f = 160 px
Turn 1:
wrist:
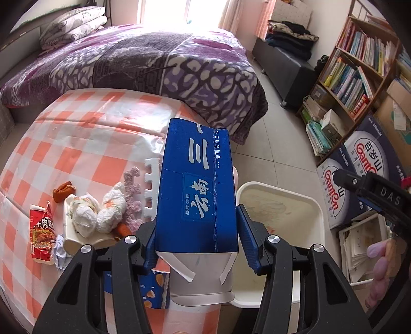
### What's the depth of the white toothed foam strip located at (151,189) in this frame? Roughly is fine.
Approximately 9 inches.

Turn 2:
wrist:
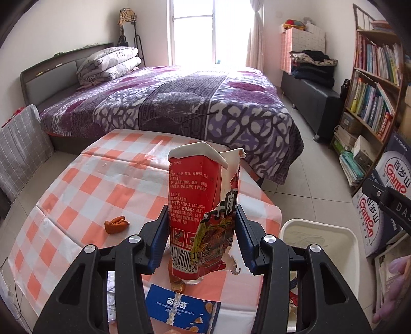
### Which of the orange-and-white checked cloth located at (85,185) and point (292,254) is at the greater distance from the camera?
The orange-and-white checked cloth located at (85,185) is further away.

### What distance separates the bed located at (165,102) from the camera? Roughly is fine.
Depth: 20 inches.

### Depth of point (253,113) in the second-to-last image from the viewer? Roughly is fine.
19 inches or so.

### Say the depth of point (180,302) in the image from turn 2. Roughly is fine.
About 6 inches from the camera.

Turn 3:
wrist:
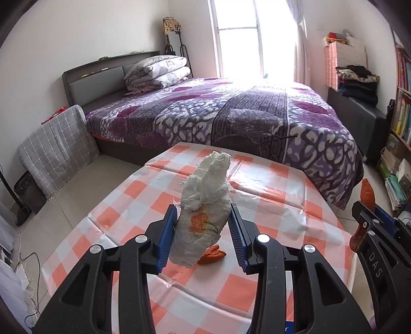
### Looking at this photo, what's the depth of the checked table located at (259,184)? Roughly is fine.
Somewhere near 14 inches.

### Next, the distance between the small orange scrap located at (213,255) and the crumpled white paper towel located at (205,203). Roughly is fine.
Close to 7 inches.

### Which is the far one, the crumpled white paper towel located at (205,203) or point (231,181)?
My answer is point (231,181).

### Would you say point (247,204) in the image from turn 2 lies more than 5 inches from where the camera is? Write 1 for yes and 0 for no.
1

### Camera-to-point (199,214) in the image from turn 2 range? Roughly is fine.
Roughly 4 inches.

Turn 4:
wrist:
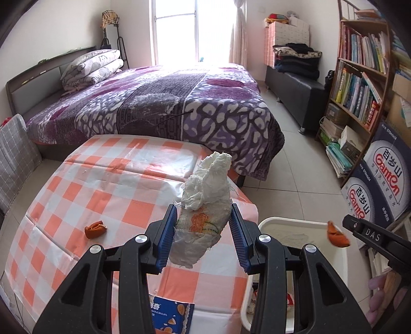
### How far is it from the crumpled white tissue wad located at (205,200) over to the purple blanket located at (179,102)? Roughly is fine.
Approximately 18 inches.

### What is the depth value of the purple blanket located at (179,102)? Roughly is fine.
About 19 inches from the camera.

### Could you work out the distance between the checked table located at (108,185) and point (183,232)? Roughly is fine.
About 13 inches.

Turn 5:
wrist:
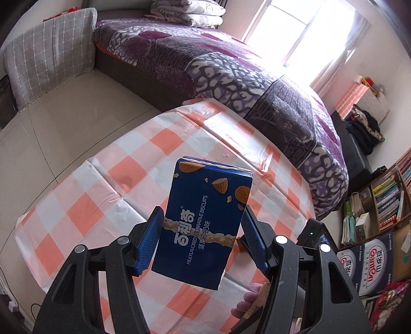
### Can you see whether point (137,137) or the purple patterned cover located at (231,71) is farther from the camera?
The purple patterned cover located at (231,71) sits farther back.

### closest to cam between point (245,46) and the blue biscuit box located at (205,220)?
The blue biscuit box located at (205,220) is the nearer one.

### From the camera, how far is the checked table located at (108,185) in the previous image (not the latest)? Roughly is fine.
Depth: 13 inches.

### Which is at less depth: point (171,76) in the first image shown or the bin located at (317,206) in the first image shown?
Closer: the bin located at (317,206) in the first image shown

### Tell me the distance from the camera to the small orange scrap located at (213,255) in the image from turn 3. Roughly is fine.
Depth: 9 inches.

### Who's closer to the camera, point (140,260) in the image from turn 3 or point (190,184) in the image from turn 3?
Should be point (140,260) in the image from turn 3.

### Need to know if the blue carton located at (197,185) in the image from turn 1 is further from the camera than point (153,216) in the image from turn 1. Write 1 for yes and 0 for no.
0

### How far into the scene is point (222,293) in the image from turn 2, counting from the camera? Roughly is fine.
About 7 inches from the camera.

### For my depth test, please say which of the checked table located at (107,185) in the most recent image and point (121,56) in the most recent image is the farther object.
It would be point (121,56) in the most recent image.

